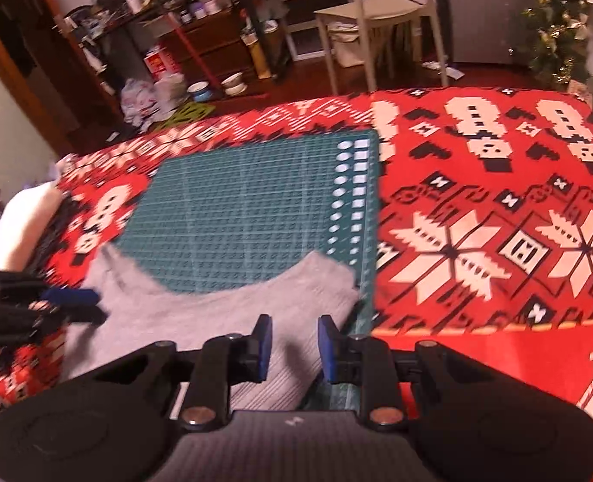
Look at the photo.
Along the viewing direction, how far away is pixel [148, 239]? 33 cm
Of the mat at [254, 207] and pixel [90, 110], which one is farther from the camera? pixel [90, 110]
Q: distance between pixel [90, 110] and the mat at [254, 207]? 274 cm
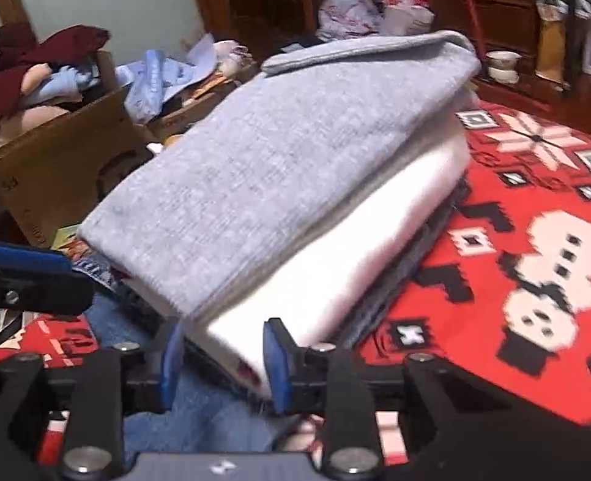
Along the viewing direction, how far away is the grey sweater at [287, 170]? 21 cm
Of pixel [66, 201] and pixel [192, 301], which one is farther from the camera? pixel [66, 201]
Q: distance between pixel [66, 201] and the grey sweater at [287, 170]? 104 cm
